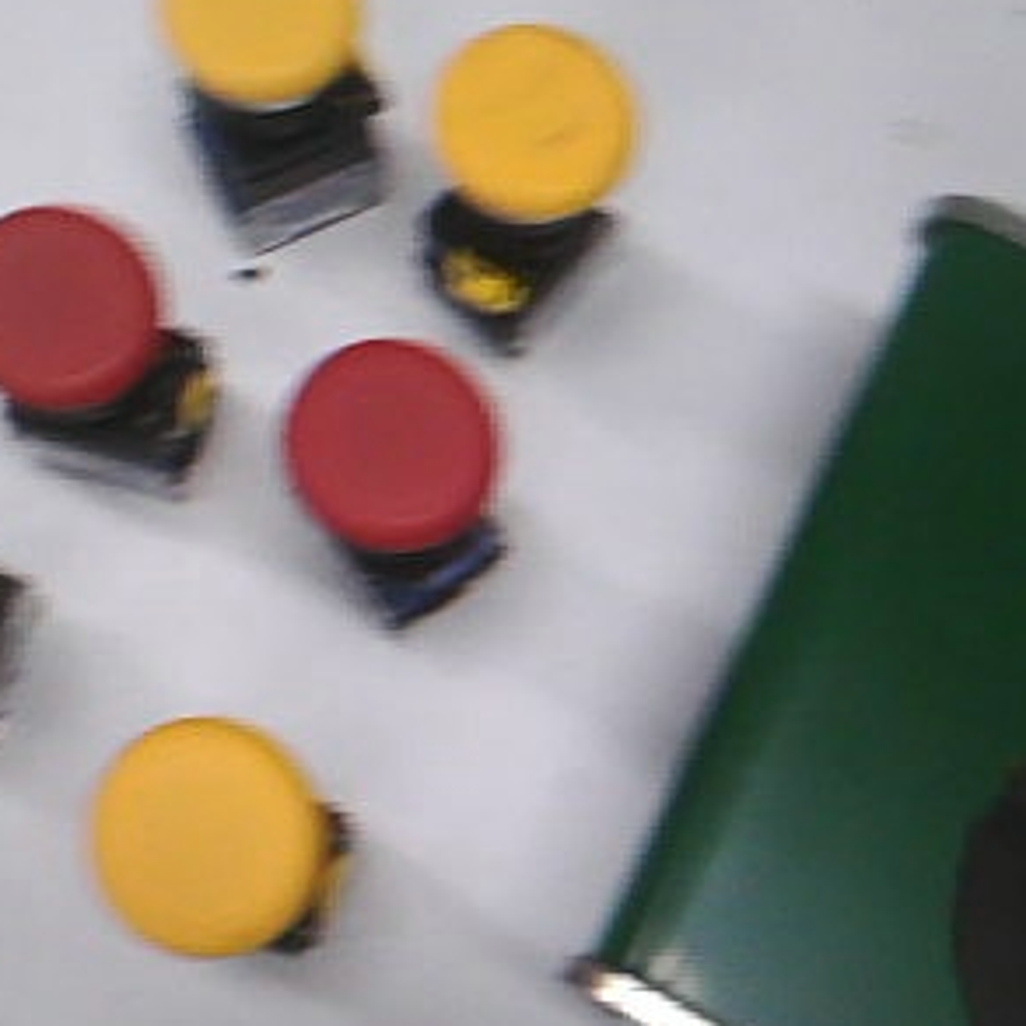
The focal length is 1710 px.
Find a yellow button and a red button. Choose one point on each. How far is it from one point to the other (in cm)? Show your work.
Yellow button: pixel (537, 113), depth ~ 30.7 cm
Red button: pixel (390, 428), depth ~ 29.1 cm
Offset in the image plane ~ 6.3 cm
Depth offset = 30.7 - 29.1 = 1.6 cm
Distance = sqrt(offset in the image plane**2 + depth offset**2) = sqrt(6.3**2 + 1.6**2) = 6.5 cm
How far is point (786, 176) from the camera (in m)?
0.39
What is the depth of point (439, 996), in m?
0.34
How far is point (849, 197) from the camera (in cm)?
38.4
